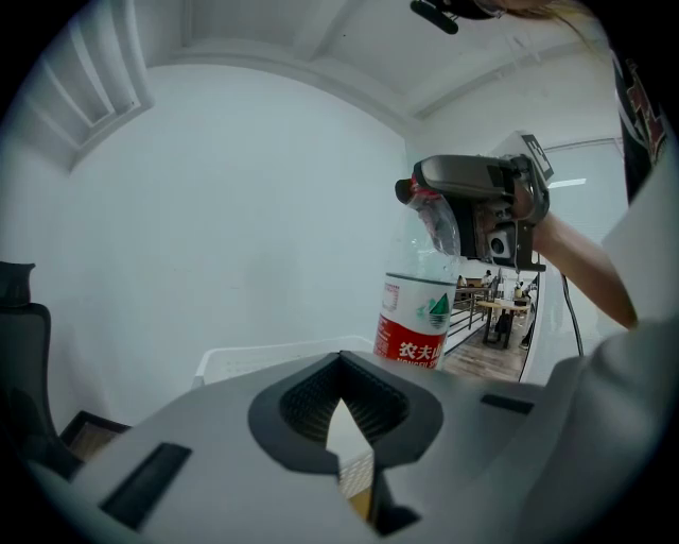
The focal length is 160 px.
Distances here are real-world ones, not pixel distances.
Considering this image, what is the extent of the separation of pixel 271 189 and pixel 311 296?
0.618m

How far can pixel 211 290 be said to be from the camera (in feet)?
2.053

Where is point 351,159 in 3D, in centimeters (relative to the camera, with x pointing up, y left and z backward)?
(78.7, -8.5, -99.2)

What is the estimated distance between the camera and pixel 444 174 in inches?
3.94

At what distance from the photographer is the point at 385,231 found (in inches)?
45.43

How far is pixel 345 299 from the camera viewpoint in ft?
3.242

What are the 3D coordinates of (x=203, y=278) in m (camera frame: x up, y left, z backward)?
(-0.033, 0.627, -0.606)

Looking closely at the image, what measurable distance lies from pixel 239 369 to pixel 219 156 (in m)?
0.948

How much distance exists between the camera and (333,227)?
0.938 metres

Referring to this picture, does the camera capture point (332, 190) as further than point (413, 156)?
No

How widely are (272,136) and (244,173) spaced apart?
0.299 m

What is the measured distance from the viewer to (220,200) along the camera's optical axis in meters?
0.628

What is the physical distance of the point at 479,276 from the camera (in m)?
4.644

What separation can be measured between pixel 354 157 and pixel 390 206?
0.459 metres

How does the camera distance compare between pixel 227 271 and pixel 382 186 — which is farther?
pixel 382 186

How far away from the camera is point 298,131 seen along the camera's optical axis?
79.5 centimetres

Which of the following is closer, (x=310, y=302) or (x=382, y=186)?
(x=310, y=302)
